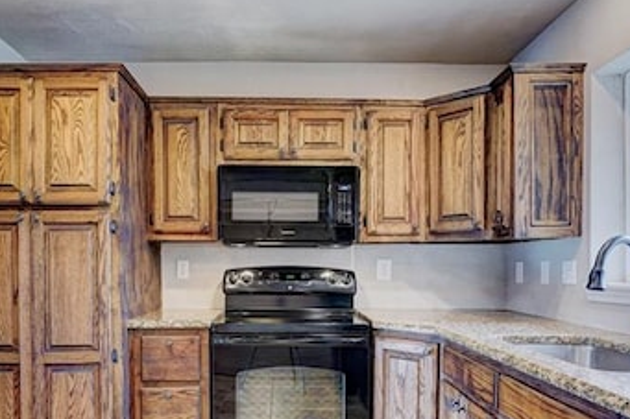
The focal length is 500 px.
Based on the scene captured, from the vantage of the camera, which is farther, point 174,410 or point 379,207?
point 379,207

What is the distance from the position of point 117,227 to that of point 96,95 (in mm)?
629

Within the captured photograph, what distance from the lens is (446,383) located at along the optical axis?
2125 mm

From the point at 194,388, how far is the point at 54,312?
756mm

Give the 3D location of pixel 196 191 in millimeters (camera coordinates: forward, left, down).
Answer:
(2837, 677, -92)

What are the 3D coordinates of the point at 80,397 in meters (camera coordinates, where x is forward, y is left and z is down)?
(2.23, 1.11, 0.89)

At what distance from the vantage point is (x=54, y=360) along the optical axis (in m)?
2.23

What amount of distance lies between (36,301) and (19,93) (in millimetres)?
981

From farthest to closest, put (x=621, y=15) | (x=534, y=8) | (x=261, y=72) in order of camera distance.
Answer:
(x=261, y=72), (x=534, y=8), (x=621, y=15)

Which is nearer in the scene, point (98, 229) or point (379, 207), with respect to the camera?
point (98, 229)

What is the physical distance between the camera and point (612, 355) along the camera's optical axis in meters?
1.80

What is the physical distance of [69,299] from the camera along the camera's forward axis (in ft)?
7.45

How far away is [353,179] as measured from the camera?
9.53ft

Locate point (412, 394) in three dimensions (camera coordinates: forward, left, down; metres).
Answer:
(2.31, -0.46, 0.88)

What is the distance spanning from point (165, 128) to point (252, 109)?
50 centimetres

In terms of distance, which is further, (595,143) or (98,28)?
(98,28)

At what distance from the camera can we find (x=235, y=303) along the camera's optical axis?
2.90 m

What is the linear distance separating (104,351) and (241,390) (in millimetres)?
681

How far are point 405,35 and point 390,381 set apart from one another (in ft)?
6.10

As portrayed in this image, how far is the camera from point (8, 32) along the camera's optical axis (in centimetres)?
282

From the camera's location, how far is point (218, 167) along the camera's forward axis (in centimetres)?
284

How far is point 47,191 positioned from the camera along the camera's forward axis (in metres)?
2.31

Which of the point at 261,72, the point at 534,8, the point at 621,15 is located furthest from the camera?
the point at 261,72
